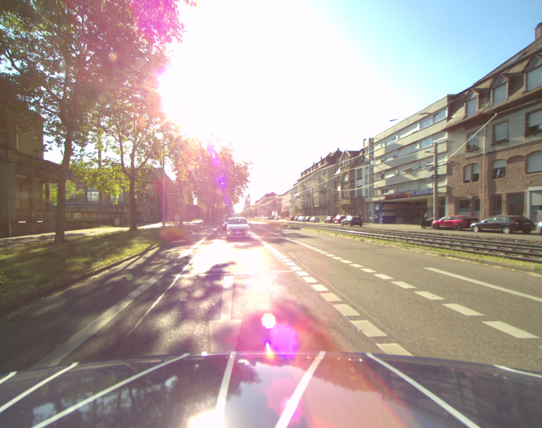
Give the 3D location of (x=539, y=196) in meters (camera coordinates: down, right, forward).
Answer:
(-1.42, 22.48, 26.31)

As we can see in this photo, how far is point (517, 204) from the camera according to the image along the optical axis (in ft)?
92.6

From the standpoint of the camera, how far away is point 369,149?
51.0 meters

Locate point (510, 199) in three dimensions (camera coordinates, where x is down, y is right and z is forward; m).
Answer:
(-1.36, 22.42, 29.03)

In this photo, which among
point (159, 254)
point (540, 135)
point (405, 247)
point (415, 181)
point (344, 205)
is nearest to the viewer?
point (159, 254)

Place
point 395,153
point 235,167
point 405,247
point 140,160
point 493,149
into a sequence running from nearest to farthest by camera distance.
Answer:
point 405,247, point 140,160, point 493,149, point 395,153, point 235,167

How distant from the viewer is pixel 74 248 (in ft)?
35.1

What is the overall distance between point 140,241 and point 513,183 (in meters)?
33.3

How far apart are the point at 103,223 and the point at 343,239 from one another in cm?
2491

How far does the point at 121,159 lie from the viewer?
852 inches

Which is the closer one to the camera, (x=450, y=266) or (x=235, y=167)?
(x=450, y=266)

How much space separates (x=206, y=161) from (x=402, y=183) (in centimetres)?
3402

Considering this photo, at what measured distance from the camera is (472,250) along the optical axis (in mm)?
13361

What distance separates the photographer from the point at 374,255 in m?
10.7

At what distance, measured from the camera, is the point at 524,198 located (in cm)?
2741

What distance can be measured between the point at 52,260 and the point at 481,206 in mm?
37591

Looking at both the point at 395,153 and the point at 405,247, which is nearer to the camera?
the point at 405,247

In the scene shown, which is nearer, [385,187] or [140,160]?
[140,160]

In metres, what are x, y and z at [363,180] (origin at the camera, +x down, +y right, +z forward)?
(-6.70, 17.63, 56.06)

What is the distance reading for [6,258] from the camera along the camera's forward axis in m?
7.96

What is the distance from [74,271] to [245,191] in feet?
201

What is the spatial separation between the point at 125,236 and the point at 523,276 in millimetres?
18529

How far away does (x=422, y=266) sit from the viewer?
8.45 m
